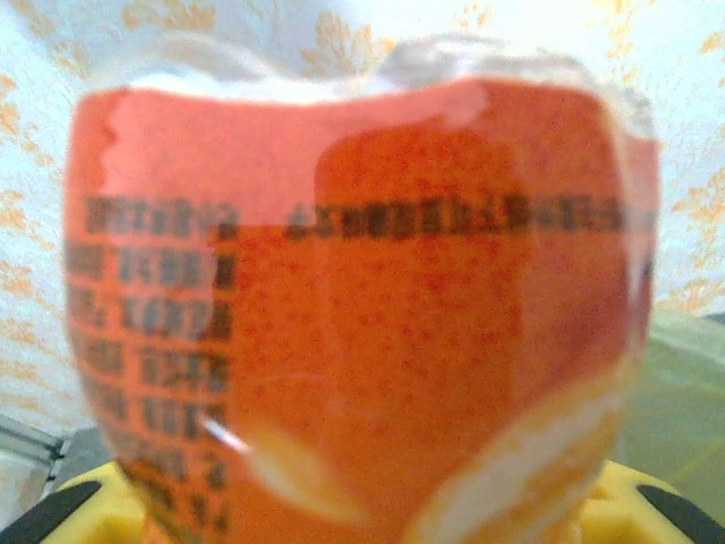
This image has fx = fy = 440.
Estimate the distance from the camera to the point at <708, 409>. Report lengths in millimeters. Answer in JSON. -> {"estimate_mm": 154}
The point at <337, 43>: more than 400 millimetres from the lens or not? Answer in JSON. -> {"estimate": false}
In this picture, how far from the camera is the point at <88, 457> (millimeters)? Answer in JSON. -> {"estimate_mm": 601}
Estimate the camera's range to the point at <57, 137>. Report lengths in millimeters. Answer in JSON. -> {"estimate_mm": 281}
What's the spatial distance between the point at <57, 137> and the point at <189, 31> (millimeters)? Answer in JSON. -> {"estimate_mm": 122}
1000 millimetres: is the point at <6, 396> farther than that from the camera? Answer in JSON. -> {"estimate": false}
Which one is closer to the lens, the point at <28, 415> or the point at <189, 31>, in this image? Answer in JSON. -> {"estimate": "point at <189, 31>"}
